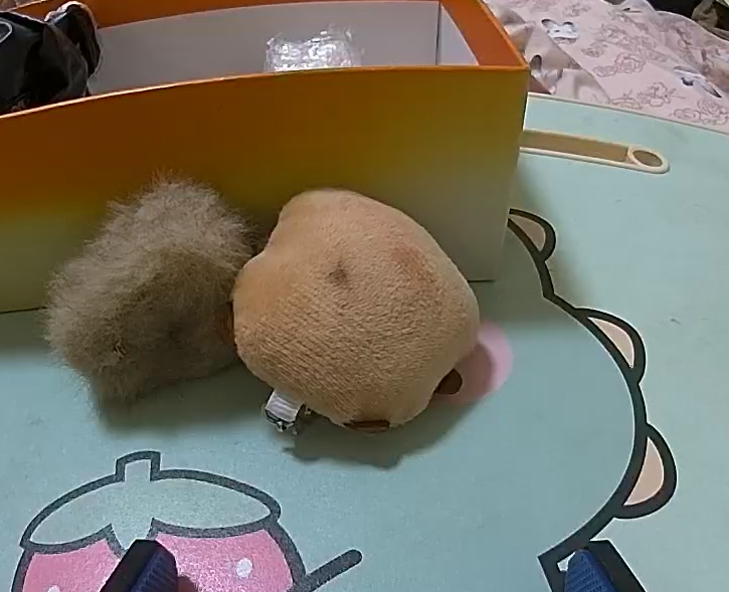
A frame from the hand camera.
<question>Depth reading at the spot at (196, 225) (centimeters)? Leave out the unit.</question>
<answer>12.9</answer>
<question>Which one's nearer, the spot at (0, 424) or the spot at (486, 563)?</question>
<answer>spot at (486, 563)</answer>
<question>Judge whether the spot at (184, 499) lies more than 30 centimeters away from the camera. Return a boolean.</question>
<answer>False</answer>
<question>Is the spot at (31, 359) or is the spot at (244, 350) the farther one from the camera?</question>
<answer>spot at (31, 359)</answer>
<question>distance camera the spot at (538, 495)
Give it in centimeters. Leave out the unit.</question>
<answer>12.7</answer>
<question>For the log: distance between the spot at (486, 563) and the spot at (538, 495) (centimeters)? Leave out the unit.</question>
<answer>2.1</answer>
